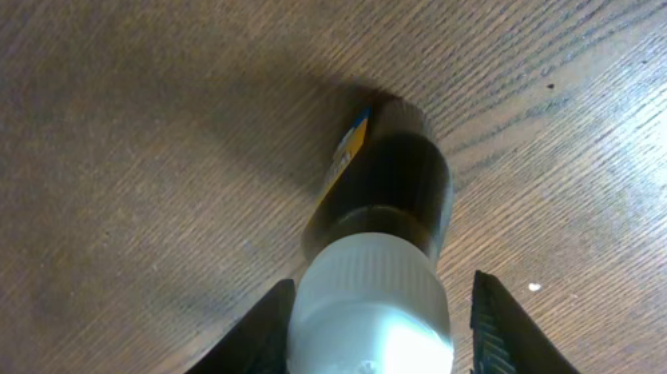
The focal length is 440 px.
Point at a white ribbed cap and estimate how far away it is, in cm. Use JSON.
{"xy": [369, 338], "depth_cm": 6.9}
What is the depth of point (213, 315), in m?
0.209
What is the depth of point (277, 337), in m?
0.074
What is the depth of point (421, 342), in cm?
7.0
